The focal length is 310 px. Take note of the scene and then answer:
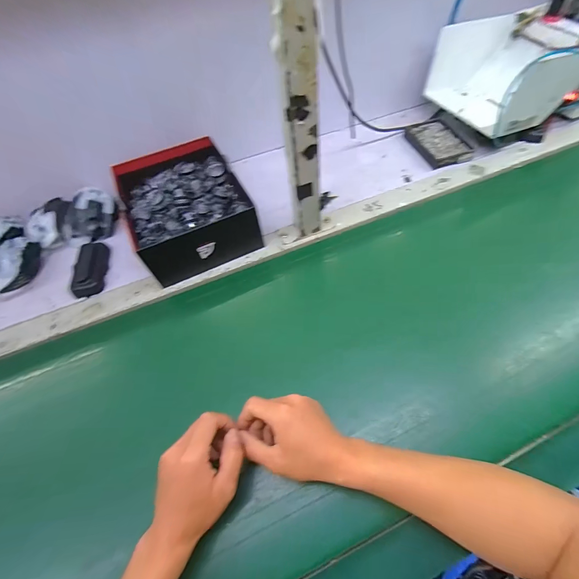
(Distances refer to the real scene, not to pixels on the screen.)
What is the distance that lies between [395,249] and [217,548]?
53.3 centimetres

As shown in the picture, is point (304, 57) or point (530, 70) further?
point (530, 70)

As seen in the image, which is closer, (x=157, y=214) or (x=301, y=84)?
(x=301, y=84)

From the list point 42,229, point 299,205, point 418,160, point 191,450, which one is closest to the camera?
point 191,450

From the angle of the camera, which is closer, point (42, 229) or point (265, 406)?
point (265, 406)

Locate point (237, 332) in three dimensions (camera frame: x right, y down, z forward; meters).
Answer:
(-0.103, 0.089, 0.626)

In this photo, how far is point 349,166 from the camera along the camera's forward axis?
0.65 metres

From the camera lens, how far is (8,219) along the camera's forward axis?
1.986 feet

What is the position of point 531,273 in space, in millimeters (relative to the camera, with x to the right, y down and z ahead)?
(423, -27, 507)

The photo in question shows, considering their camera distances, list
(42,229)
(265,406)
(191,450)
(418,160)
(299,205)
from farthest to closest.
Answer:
(418,160) → (42,229) → (299,205) → (265,406) → (191,450)

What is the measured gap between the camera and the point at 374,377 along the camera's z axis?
0.62m

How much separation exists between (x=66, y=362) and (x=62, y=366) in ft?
0.05

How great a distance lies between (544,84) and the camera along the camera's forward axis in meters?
0.54

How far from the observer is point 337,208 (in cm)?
58.0

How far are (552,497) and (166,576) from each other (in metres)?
0.35

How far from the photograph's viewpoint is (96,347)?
48.8 centimetres

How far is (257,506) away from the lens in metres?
0.33

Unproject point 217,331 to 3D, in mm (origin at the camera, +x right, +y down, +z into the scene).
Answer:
(-137, 83, 608)

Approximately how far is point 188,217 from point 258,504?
0.42m

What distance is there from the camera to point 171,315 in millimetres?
543

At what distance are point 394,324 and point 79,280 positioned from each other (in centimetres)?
57.4

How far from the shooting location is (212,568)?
0.997ft

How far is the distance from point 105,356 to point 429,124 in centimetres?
79.7
